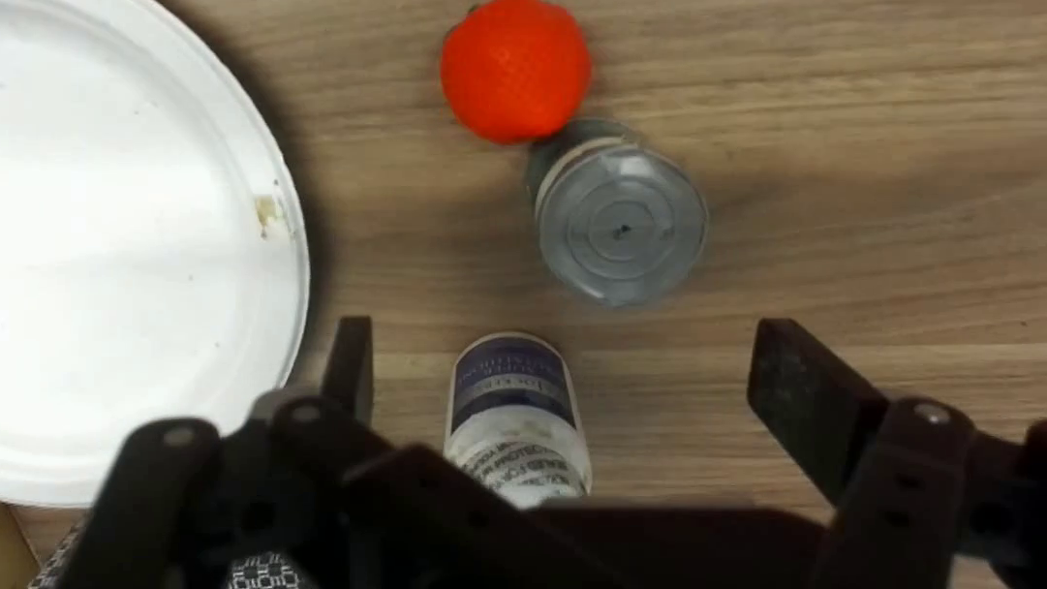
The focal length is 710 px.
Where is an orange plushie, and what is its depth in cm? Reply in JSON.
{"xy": [515, 59], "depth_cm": 19.8}
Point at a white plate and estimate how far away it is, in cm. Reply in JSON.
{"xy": [59, 241], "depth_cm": 27.1}
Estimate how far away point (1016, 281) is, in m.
0.251
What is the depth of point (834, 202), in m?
0.247
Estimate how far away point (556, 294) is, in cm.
26.6
